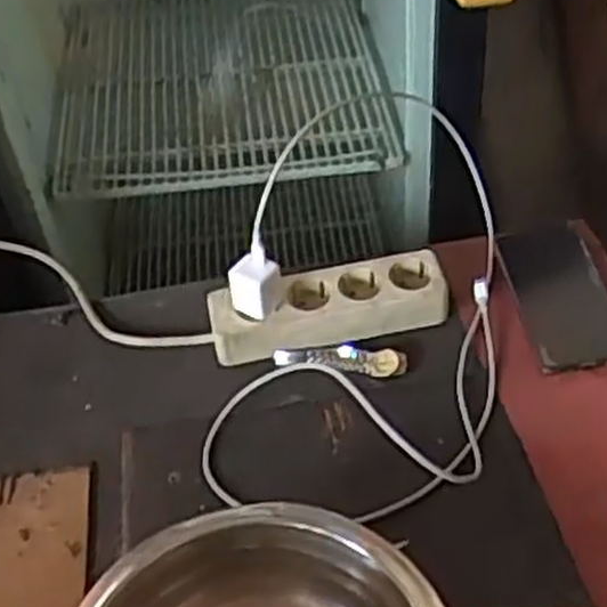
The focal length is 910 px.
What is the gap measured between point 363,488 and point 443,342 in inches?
6.21

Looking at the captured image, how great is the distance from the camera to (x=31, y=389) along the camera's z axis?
760mm

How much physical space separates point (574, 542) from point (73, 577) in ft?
1.145

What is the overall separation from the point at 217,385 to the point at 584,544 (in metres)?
0.311

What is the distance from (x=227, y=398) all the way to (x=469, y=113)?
0.456 metres

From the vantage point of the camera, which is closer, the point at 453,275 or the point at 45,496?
the point at 45,496

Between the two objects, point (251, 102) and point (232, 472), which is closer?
point (232, 472)

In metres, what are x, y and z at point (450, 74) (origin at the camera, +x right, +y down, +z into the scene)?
(0.145, -0.227, 0.903)

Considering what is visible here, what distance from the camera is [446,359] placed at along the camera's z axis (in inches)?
29.86

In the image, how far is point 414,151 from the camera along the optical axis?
1.022 m

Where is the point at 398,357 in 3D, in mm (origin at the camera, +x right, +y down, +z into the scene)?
(79, 45, 753)

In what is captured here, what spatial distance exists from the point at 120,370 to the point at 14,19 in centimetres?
52.8

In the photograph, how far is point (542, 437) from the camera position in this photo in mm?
699

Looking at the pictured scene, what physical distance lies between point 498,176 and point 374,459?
78.3 centimetres

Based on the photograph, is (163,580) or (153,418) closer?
(163,580)

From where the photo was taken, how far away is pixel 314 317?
2.502ft

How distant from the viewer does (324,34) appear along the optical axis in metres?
1.144

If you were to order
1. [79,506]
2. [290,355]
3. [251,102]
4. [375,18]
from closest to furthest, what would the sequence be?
[79,506] → [290,355] → [251,102] → [375,18]

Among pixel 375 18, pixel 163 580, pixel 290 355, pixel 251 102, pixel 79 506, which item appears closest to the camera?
pixel 163 580

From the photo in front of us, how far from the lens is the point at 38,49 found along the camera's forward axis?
112.2 centimetres

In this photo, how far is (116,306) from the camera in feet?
2.696

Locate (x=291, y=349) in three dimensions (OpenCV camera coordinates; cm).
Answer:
(-1.0, 3.9, 76.9)

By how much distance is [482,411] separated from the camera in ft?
2.380
